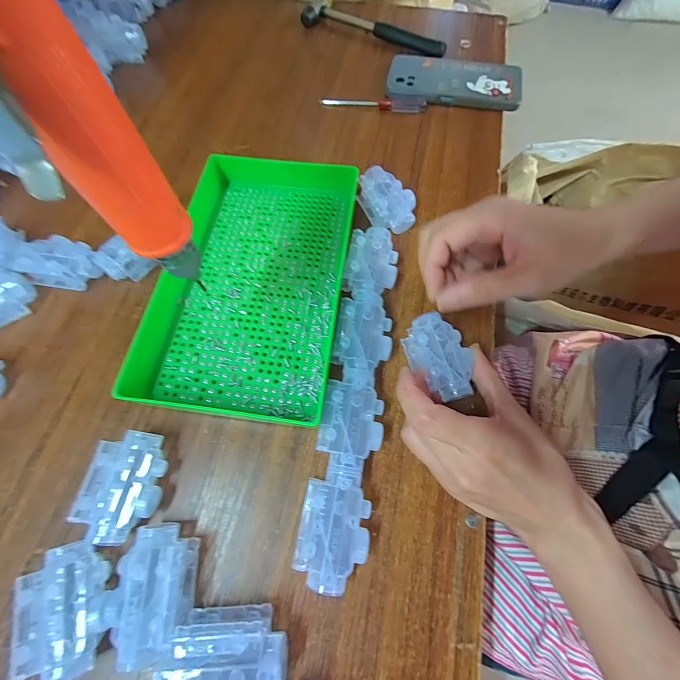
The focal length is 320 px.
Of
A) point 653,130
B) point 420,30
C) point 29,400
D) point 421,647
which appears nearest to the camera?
point 421,647

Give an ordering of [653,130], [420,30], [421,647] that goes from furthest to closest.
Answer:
[653,130] > [420,30] > [421,647]

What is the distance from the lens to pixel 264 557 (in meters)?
0.216

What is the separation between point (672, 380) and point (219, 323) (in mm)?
411

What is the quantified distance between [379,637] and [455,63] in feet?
1.924

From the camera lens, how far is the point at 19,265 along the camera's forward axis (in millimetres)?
273

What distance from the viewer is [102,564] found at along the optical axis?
203mm

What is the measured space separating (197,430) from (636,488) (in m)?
0.357

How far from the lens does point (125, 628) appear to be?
184mm

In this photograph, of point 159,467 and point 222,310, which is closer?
point 159,467

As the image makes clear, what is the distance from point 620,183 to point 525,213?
0.468 m

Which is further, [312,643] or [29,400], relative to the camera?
[29,400]

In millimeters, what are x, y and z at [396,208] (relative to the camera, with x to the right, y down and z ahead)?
(54, -126, 302)

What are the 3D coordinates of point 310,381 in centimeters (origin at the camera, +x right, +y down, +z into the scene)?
(-2.3, 3.3, 25.0)

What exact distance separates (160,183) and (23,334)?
0.242m

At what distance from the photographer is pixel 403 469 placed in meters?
0.239

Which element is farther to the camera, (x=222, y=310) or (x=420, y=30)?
(x=420, y=30)

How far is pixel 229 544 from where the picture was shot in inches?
8.65

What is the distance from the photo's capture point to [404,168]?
1.176 feet

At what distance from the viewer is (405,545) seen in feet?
0.724

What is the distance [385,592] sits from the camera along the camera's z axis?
209mm

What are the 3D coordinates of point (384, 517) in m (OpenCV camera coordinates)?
(0.032, 0.127, 0.226)

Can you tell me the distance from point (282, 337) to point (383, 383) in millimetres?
93
